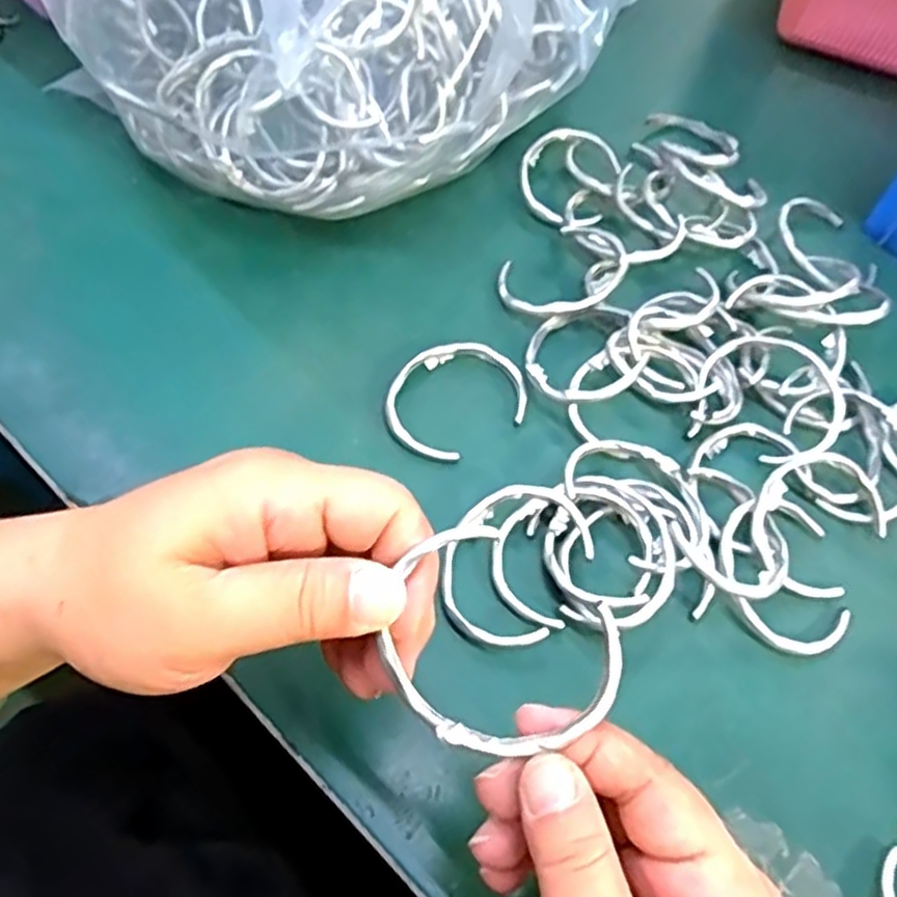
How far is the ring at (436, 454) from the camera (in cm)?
35.5
